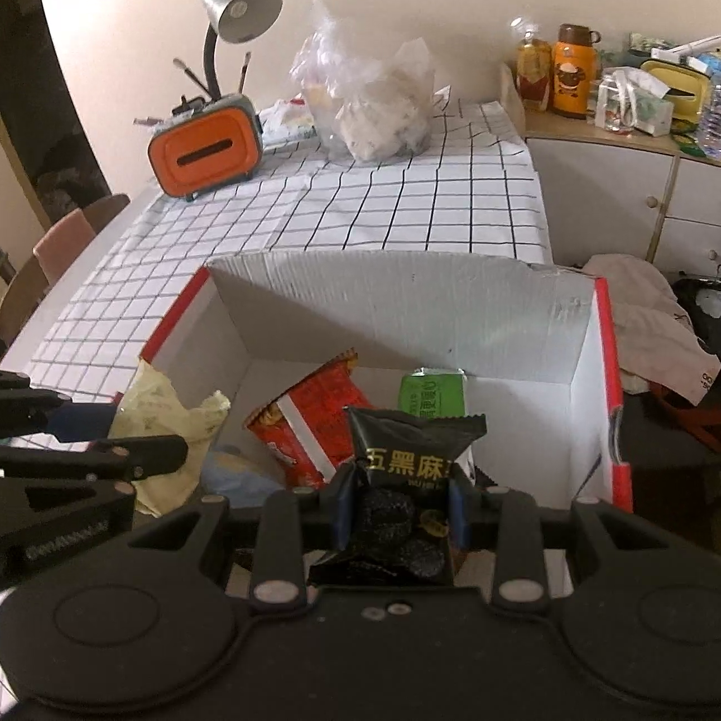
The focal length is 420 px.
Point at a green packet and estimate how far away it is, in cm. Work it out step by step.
Location: (432, 394)
Edge pixels: (398, 392), (464, 394)
Size in pixels = √((464 − 398)² + (394 − 392)²) = 66 px
True size ≈ 4.5 cm
Depth = focal length × true size ÷ size in pixels = 420 × 4.5 ÷ 66 = 28.6 cm
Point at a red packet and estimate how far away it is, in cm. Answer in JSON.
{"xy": [309, 420], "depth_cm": 26.9}
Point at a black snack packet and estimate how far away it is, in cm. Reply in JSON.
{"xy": [414, 442], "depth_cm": 13.5}
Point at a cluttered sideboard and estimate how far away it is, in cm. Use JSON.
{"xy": [661, 140], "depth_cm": 56.5}
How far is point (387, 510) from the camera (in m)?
0.123
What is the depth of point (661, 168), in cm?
57.3
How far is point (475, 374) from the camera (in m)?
0.312
